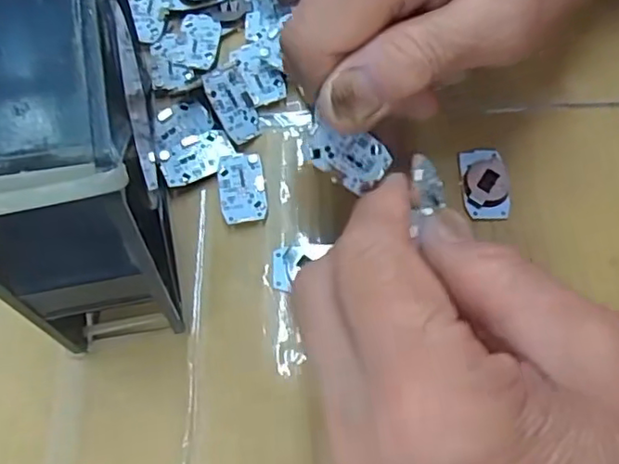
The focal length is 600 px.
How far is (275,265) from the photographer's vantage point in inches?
8.93

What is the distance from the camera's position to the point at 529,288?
15.2 centimetres

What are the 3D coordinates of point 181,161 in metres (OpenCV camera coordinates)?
(-0.051, -0.029, 0.240)

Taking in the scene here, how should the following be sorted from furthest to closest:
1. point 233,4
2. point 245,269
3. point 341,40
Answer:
point 233,4
point 245,269
point 341,40

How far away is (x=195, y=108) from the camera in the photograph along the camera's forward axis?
0.816ft

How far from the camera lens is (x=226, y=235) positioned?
23.5cm

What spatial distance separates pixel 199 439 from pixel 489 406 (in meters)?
0.121

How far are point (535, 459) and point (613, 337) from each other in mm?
38

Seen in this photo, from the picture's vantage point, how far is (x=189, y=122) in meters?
0.247

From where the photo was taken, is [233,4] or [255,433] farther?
[233,4]

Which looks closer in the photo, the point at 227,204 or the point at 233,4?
the point at 227,204

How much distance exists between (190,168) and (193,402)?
9.1cm

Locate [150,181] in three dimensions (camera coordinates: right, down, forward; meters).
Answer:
(-0.063, -0.020, 0.236)

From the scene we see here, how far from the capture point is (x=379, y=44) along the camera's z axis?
0.578ft

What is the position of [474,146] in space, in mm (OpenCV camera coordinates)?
(67, -35, 244)

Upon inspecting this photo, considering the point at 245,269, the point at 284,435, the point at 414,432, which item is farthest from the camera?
the point at 245,269

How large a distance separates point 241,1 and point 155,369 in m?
0.166

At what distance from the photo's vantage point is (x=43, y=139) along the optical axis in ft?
0.425

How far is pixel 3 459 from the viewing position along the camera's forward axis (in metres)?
0.206

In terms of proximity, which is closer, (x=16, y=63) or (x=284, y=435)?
(x=16, y=63)

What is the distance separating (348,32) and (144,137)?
0.341 feet

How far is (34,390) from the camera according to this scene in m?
0.216

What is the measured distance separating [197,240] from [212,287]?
0.020m
